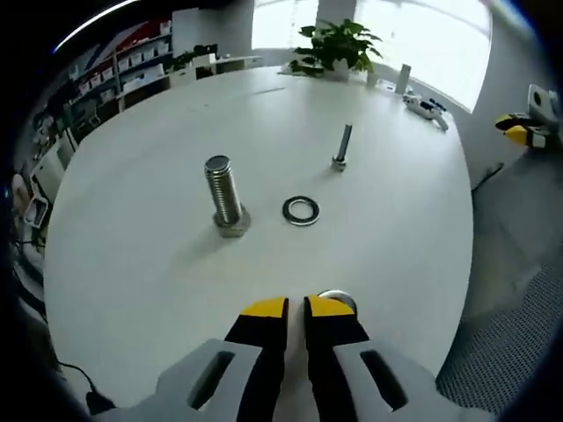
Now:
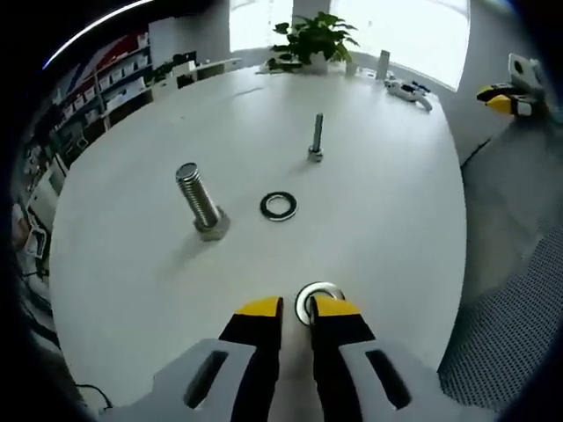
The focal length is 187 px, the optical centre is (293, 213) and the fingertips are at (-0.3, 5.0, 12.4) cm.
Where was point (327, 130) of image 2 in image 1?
[351, 140]
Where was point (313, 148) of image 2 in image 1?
[338, 157]
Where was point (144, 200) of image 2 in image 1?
[157, 186]
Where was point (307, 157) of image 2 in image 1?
[330, 165]
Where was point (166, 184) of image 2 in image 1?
[182, 172]
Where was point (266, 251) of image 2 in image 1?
[286, 254]
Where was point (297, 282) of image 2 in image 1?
[312, 286]
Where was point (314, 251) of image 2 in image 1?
[332, 259]
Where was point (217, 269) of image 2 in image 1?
[235, 267]
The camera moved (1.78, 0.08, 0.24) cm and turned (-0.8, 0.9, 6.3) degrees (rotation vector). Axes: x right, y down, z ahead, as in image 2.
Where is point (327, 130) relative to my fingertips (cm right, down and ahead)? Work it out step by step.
In image 1: (351, 140)
Lens distortion: too large to triangulate
Depth ~ 28.5 cm
Right of the camera ~ 5.7 cm
Down from the camera ~ -13.8 cm
Offset = (right, down, depth) - fingertips = (5.7, -13.8, 28.5) - (-0.3, 5.0, 12.4) = (6.0, -18.8, 16.1) cm
Between the fingers? no
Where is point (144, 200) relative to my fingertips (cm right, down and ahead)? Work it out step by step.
In image 1: (157, 186)
Lens distortion: too large to triangulate
Depth ~ 18.7 cm
Right of the camera ~ -19.5 cm
Down from the camera ~ -1.8 cm
Offset = (right, down, depth) - fingertips = (-19.5, -1.8, 18.7) - (-0.3, 5.0, 12.4) = (-19.2, -6.8, 6.3) cm
Between the fingers? no
